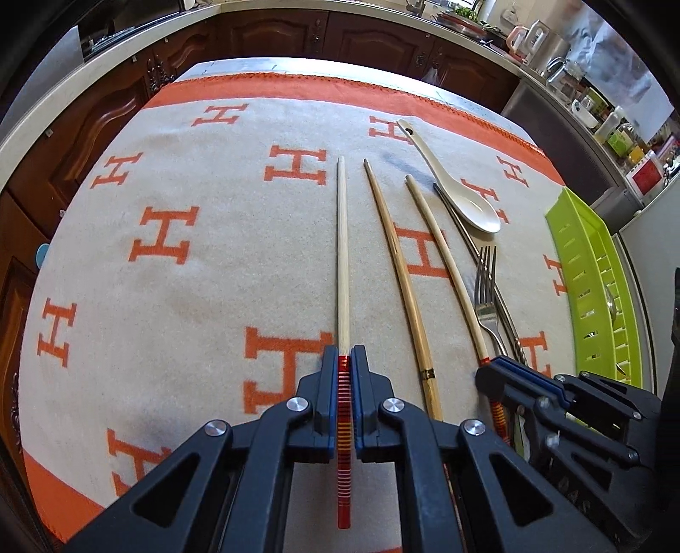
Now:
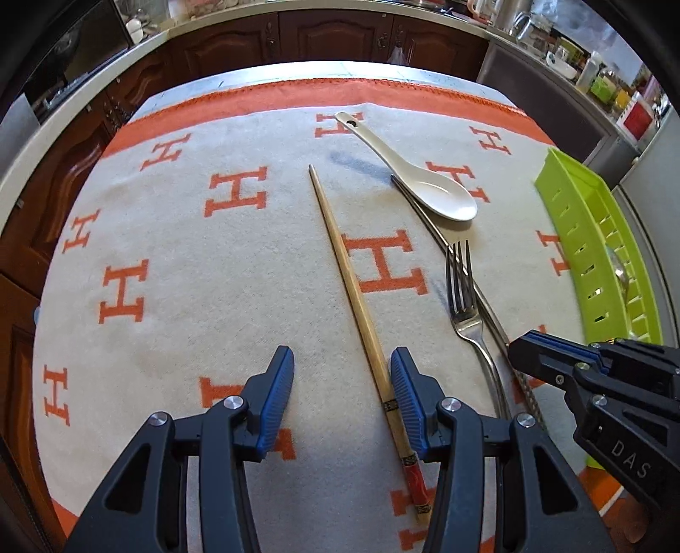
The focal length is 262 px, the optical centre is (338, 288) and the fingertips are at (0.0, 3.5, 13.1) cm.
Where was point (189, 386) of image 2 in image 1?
[233, 334]
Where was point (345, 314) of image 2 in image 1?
[392, 289]
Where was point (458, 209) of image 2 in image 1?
[487, 223]
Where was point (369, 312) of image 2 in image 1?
[413, 292]
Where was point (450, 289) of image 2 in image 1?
[477, 287]
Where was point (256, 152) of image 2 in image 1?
[315, 135]
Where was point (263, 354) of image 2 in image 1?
[317, 312]
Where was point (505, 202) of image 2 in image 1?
[521, 226]
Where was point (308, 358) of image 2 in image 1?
[359, 321]
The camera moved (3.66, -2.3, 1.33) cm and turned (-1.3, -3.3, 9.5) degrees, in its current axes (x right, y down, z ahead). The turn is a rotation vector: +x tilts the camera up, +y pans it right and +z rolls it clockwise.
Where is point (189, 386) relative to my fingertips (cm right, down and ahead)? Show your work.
Same point in image 1: (233, 334)
Lens distortion: too large to triangulate
Depth ≈ 11.6 cm
Right of the camera ≈ -8.0 cm
Down from the camera ≈ 5.2 cm
From the fingertips = (right, down, depth) - fingertips = (-8.0, 5.2, 11.6) - (0.0, 3.5, 13.1) = (-8.0, 1.7, -1.5) cm
If I closed now, would that point be between the fingertips? no
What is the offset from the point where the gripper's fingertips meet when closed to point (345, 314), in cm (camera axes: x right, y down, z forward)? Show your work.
Same point in image 1: (392, 289)
Lens distortion: small
Without the rotation = (392, 289) rotated by (1.3, 3.3, -9.5) degrees = (407, 273)
Shift in x = 407 - 345 = 62 px
Pixels from centre = 407 - 338 = 69 px
Depth = (focal length × move right - pixels from centre × move ahead) / shift = (262 × 3.66 - 69 × 1.33) / 62 = (958.92 - 91.77) / 62 = 867.15 / 62 = 14.0 cm
Right of the camera = (x - centre x) × depth / focal length = (345 - 338) × 14.0 / 262 = 0.4 cm
Down from the camera = (y - centre y) × depth / focal length = (314 - 288) × 14.0 / 262 = 1.4 cm
From the fingertips = (right, down, depth) - fingertips = (0.4, 1.4, 14.0) - (0.0, 3.5, 13.1) = (0.4, -2.1, 0.9) cm
If I closed now, would that point be between the fingertips? maybe
